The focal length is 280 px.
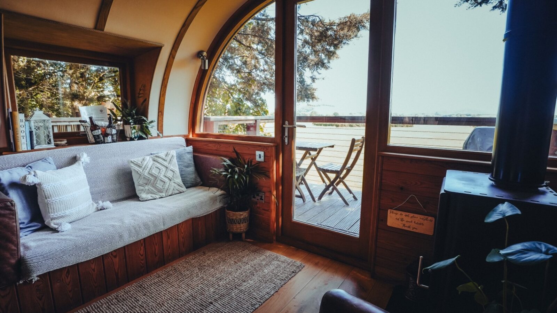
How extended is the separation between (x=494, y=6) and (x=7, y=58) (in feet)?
11.4

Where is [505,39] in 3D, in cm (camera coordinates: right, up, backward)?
(99, 51, -122)

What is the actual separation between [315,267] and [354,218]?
500mm

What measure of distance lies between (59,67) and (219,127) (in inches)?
59.4

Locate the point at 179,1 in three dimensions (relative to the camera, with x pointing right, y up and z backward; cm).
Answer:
(-87, 136, -244)

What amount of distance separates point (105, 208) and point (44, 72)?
4.35 feet

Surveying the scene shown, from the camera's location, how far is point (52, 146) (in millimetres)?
2320

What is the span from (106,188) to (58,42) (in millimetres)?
1324

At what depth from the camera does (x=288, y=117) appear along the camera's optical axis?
248 centimetres

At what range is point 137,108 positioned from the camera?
296 centimetres

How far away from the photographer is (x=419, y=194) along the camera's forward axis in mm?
1853

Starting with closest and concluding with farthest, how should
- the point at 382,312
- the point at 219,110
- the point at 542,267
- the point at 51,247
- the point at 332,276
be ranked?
the point at 382,312 → the point at 542,267 → the point at 51,247 → the point at 332,276 → the point at 219,110

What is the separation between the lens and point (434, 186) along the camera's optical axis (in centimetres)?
179

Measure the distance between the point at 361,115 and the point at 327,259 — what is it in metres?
1.21

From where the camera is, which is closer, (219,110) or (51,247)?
(51,247)

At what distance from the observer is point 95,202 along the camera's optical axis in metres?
2.25

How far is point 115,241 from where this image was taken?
182 centimetres

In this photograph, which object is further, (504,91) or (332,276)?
(332,276)

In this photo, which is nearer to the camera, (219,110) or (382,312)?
(382,312)

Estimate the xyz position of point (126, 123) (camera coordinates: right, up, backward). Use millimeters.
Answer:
(-1543, 333, -2832)

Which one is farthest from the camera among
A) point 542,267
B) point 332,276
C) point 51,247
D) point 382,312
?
point 332,276

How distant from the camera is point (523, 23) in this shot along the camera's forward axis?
114cm

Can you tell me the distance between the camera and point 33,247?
5.10 ft
